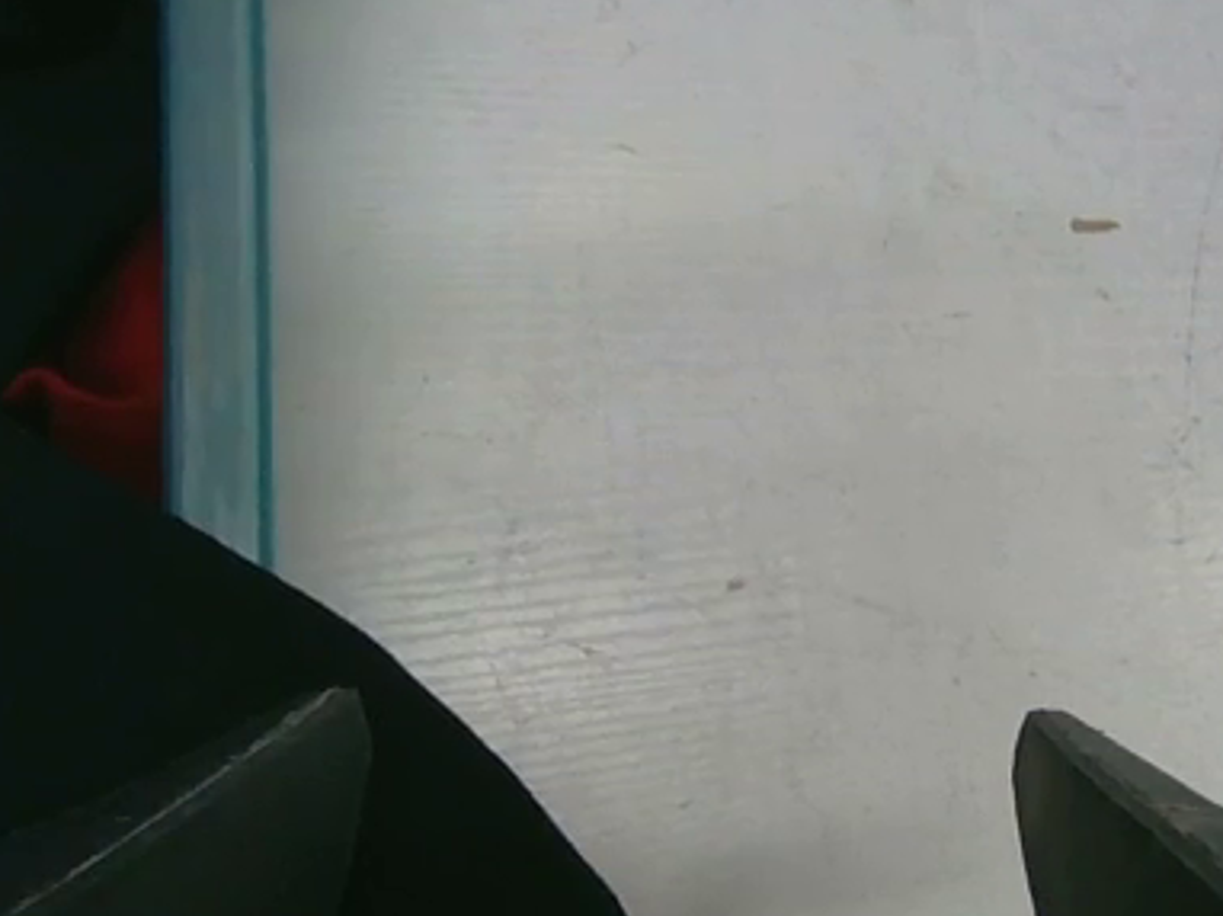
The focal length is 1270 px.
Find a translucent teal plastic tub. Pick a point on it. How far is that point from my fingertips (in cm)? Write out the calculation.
Where the fingertips would meet: at (685, 731), depth: about 14.9 cm
Translucent teal plastic tub: at (216, 190), depth: about 17.6 cm
Ahead = object depth - fingertip depth = 17.6 - 14.9 = 2.7 cm
Right of the fingertips: about -6.7 cm
Down from the fingertips: about -7.2 cm
Distance = sqrt(ahead^2 + right^2 + down^2) = sqrt(2.7^2 + (-6.7)^2 + (-7.2)^2) = 10.2 cm
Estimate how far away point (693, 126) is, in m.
0.28
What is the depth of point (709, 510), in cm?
26.7
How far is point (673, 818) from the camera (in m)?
0.25
